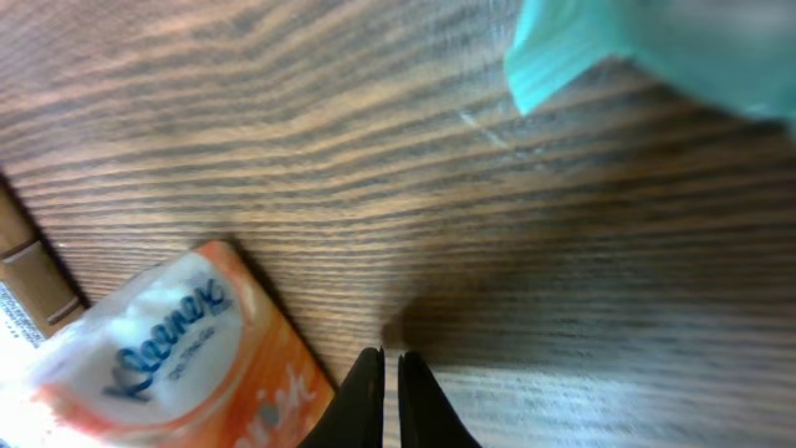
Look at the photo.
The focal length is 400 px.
lateral/vertical alignment correction for the small packet at (x=180, y=368)
Use centimetres. Answer: 4 cm to the left, 1 cm up
lateral/vertical alignment correction for the teal packet at (x=714, y=45)
Use centimetres. Answer: 4 cm to the right, 7 cm up
Give the depth of the teal packet at (x=714, y=45) relative to the camera. Use centimetres. Answer: Around 5 cm
